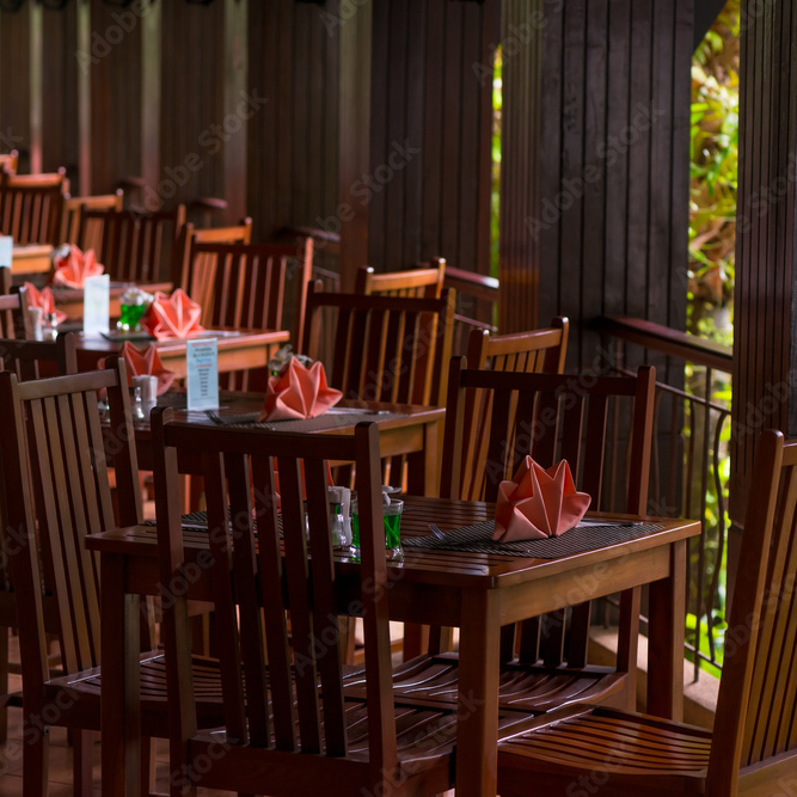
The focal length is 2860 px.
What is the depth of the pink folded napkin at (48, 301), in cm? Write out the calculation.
Endpoints: (29, 282), (55, 325)
Physical span ≈ 14.5 cm
Apparent span = √((55 - 29)² + (325 - 282)²) = 50 px
Depth = focal length · physical span / apparent span = 2860 · 14.5 / 50 = 829.4 cm
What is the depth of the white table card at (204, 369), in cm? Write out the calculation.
Endpoints: (201, 339), (203, 410)
Physical span ≈ 16.6 cm
Apparent span = √((203 - 201)² + (410 - 339)²) = 71 px
Depth = focal length · physical span / apparent span = 2860 · 16.6 / 71 = 668.7 cm
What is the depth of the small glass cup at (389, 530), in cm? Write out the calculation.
Endpoints: (393, 499), (393, 560)
Physical span ≈ 9.3 cm
Apparent span = 560 - 499 = 61 px
Depth = focal length · physical span / apparent span = 2860 · 9.3 / 61 = 436.0 cm
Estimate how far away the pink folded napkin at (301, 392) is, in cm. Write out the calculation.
Endpoints: (265, 394), (343, 394)
Physical span ≈ 17.1 cm
Apparent span = 343 - 265 = 78 px
Depth = focal length · physical span / apparent span = 2860 · 17.1 / 78 = 627.0 cm
